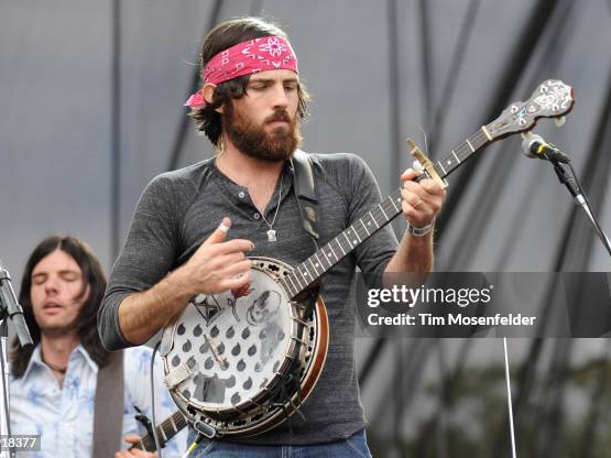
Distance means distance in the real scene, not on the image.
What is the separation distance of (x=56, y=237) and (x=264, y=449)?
11.7 ft

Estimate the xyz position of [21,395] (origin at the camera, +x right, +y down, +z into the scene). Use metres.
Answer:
(-1.06, 0.62, 7.68)

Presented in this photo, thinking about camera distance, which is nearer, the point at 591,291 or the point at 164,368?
the point at 164,368

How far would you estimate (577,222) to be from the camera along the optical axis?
7.76 m

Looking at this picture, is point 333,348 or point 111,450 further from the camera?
point 111,450

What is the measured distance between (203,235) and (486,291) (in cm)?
214

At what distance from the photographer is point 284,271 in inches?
199

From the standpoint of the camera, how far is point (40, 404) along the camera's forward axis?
25.1ft

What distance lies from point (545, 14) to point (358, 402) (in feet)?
11.1

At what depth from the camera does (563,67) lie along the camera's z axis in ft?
26.0

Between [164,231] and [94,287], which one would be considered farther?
[94,287]

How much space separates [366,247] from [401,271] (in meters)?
0.38

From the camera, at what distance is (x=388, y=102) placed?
26.7 ft

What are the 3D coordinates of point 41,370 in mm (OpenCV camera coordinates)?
(-1007, 539, 7842)

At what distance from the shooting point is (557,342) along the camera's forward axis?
7.68m

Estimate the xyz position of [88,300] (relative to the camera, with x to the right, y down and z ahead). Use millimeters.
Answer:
(-851, 278, 8073)

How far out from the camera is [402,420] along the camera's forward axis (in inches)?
307

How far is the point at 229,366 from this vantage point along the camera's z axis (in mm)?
5042

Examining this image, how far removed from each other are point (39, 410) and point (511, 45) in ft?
7.57

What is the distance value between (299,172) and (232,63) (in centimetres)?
39

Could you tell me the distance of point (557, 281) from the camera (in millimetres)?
7705
